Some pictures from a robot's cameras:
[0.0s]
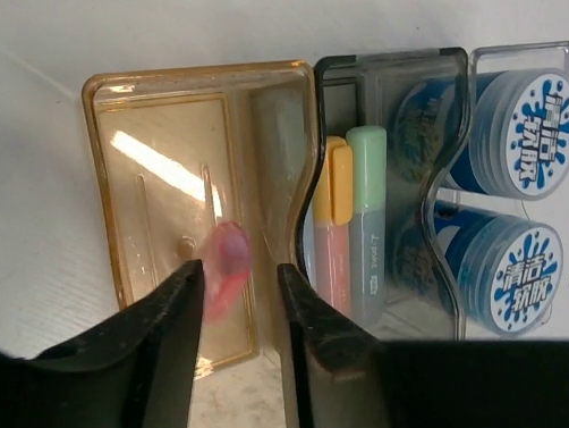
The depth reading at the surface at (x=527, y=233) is twenty-three centimetres.
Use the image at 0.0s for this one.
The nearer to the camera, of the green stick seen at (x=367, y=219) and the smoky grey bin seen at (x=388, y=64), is the smoky grey bin.
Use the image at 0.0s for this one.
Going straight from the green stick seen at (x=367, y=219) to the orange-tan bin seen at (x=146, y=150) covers twelve centimetres.
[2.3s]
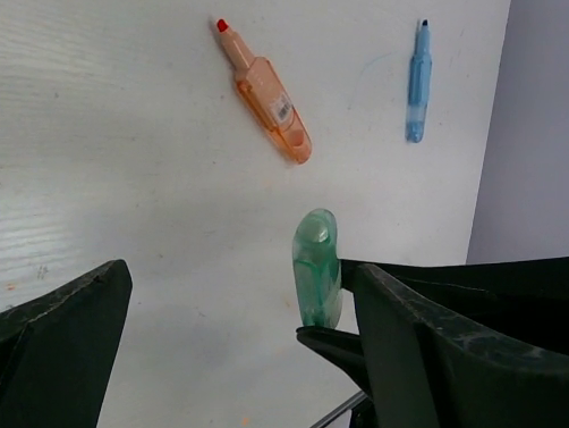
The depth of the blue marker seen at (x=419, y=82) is forty-four centimetres.
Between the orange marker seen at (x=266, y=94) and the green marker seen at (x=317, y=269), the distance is sixteen centimetres.
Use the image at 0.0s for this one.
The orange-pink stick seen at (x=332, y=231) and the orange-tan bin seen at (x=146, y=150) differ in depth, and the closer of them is the orange-tan bin.
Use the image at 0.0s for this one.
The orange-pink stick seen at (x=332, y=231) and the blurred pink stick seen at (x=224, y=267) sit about six centimetres from each other.
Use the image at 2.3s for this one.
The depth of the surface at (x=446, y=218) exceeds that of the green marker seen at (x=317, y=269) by forty-six centimetres.
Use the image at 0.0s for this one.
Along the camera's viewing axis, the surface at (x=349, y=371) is four centimetres out.
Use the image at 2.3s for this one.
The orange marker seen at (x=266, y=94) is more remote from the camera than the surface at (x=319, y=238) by fourteen centimetres.
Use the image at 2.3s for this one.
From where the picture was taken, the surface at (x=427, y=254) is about fifty-eight centimetres away.
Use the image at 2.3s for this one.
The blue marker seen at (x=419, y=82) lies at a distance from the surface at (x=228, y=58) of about twenty-five centimetres.
